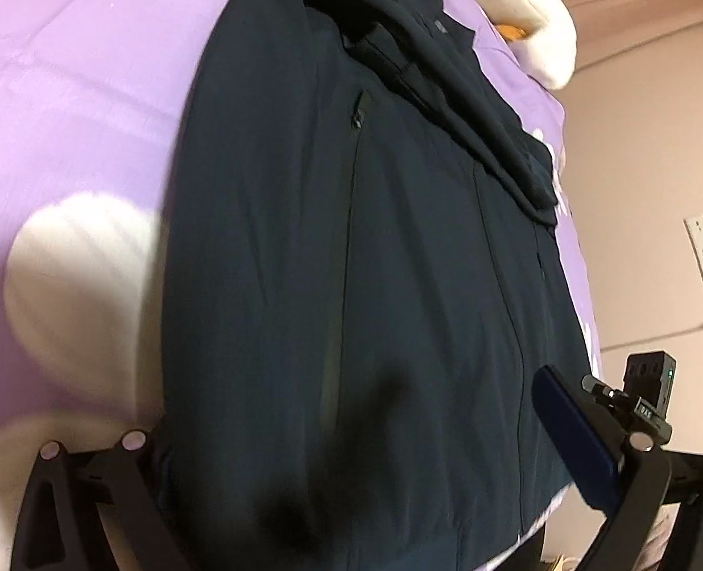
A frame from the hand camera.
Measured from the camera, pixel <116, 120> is 0.10 meters away.
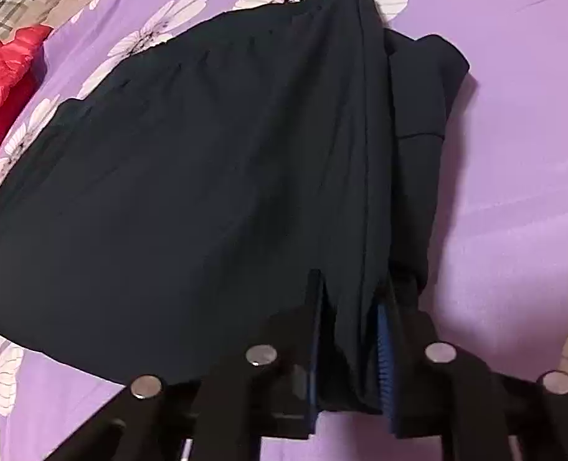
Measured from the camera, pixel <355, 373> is 0.11 meters away.
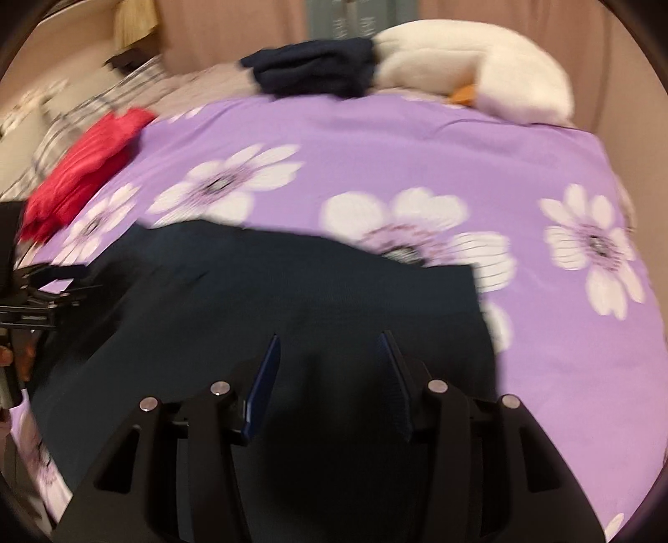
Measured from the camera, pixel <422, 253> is 0.25 meters away.
